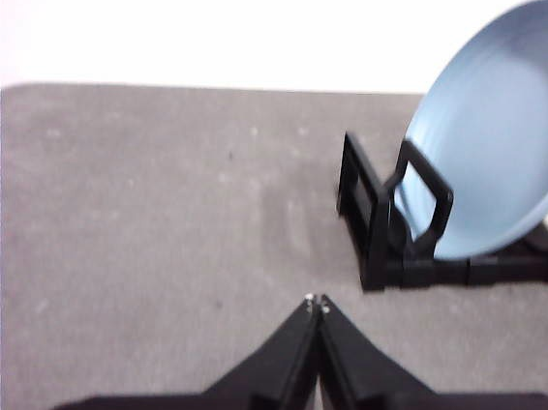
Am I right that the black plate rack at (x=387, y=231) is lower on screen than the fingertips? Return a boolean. false
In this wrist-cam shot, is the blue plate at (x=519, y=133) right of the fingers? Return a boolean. true
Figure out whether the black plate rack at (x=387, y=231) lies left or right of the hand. right
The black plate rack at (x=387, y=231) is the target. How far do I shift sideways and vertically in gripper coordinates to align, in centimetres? 4.9 to the right and 4.1 down
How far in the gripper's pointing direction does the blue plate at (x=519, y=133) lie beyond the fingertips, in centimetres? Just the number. 21.2
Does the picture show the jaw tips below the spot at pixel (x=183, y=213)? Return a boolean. true
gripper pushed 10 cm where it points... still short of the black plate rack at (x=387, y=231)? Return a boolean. true
